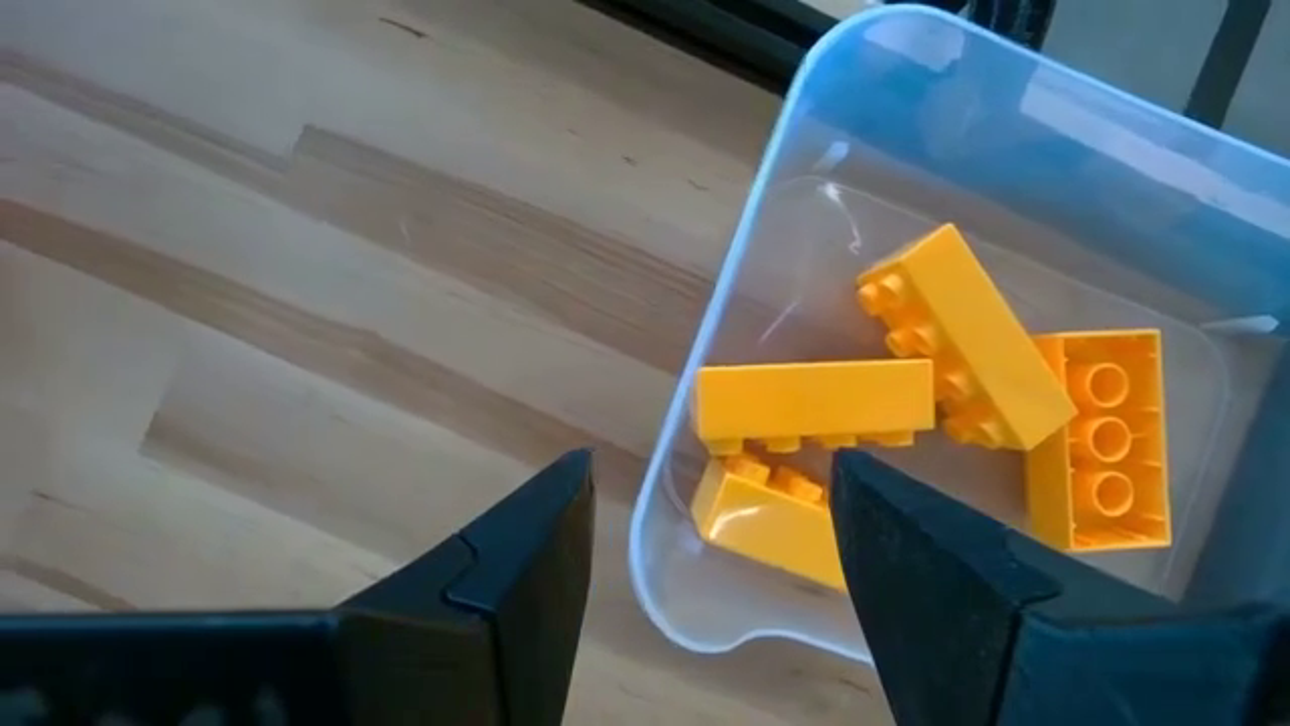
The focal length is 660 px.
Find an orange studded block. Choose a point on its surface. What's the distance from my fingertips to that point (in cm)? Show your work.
Where the fingertips would meet: at (720, 478), depth ≈ 10.9 cm
Orange studded block: at (758, 511), depth ≈ 17.7 cm
Ahead = object depth - fingertip depth = 17.7 - 10.9 = 6.8 cm
Right of the fingertips ≈ 1.7 cm
Down from the fingertips ≈ 2.1 cm
Total distance = √(ahead² + right² + down²) = √(6.8² + 1.7² + 2.1²) = 7.3 cm
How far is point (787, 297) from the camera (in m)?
0.212
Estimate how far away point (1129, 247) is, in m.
0.212
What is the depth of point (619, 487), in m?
0.208
